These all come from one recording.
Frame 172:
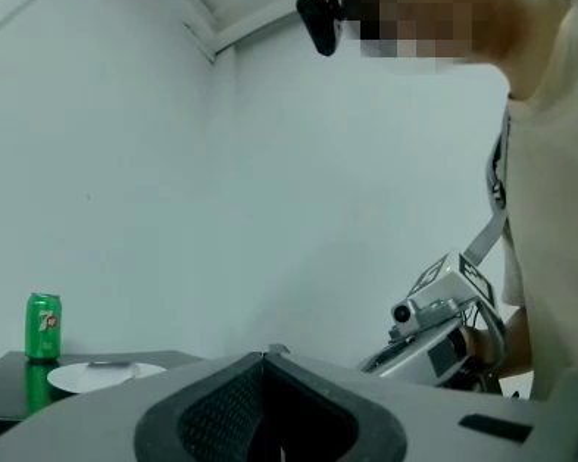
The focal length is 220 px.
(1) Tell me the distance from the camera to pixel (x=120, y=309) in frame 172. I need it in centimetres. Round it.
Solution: roughly 47 centimeters
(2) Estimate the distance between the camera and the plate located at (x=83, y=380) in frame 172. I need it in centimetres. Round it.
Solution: roughly 16 centimeters
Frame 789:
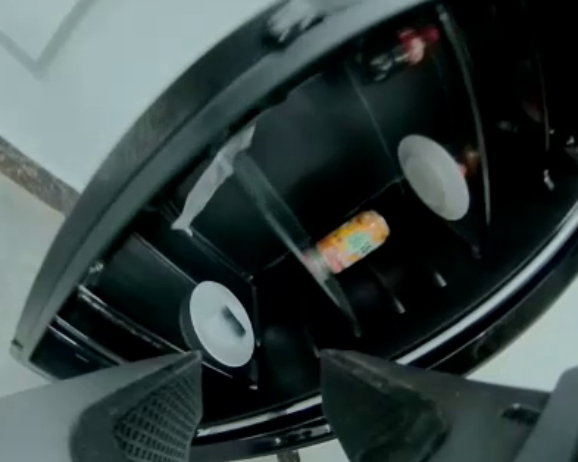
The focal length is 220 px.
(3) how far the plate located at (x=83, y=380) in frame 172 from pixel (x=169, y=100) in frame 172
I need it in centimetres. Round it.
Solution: roughly 102 centimeters
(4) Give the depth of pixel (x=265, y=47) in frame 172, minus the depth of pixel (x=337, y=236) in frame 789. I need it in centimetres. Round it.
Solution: 79 centimeters
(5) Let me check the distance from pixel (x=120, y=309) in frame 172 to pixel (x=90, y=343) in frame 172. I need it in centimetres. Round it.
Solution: roughly 12 centimeters
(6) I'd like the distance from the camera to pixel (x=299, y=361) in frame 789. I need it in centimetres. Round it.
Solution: roughly 33 centimeters
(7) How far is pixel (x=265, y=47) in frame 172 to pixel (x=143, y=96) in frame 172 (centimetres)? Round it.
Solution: roughly 86 centimeters
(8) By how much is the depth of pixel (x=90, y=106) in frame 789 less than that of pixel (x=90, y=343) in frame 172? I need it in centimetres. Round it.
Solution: 7 centimeters
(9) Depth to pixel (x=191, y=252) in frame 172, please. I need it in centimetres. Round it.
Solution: roughly 77 centimeters
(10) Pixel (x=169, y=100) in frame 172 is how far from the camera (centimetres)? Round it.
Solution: roughly 80 centimeters
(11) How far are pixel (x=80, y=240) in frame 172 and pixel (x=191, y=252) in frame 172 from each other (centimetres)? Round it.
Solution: roughly 40 centimeters
